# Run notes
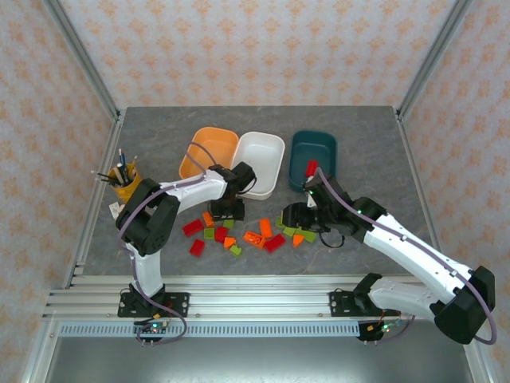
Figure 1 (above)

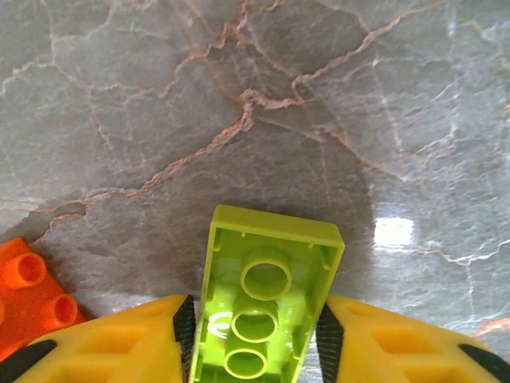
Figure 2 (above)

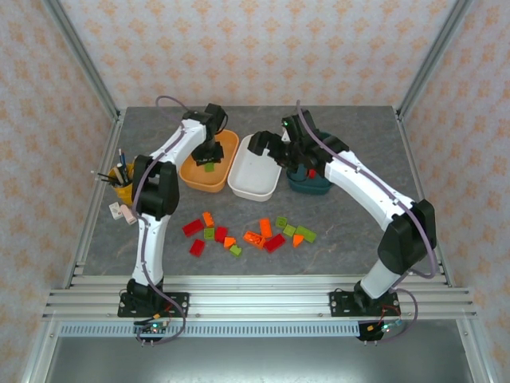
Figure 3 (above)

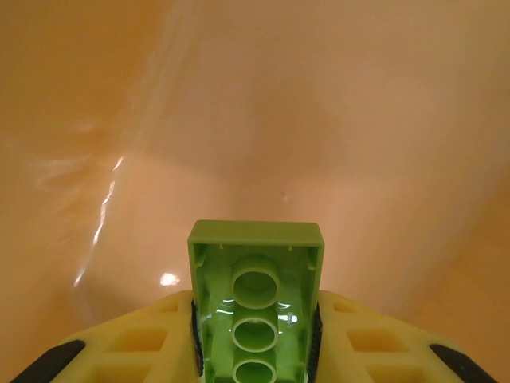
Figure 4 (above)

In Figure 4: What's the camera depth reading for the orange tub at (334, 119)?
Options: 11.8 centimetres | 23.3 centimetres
11.8 centimetres

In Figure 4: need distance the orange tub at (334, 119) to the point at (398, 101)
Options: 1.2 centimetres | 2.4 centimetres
2.4 centimetres

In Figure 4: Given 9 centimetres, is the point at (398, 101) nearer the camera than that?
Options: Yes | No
No

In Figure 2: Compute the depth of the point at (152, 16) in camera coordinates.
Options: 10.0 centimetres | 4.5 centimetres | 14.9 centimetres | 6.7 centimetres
6.7 centimetres

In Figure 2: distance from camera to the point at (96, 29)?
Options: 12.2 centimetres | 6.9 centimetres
6.9 centimetres

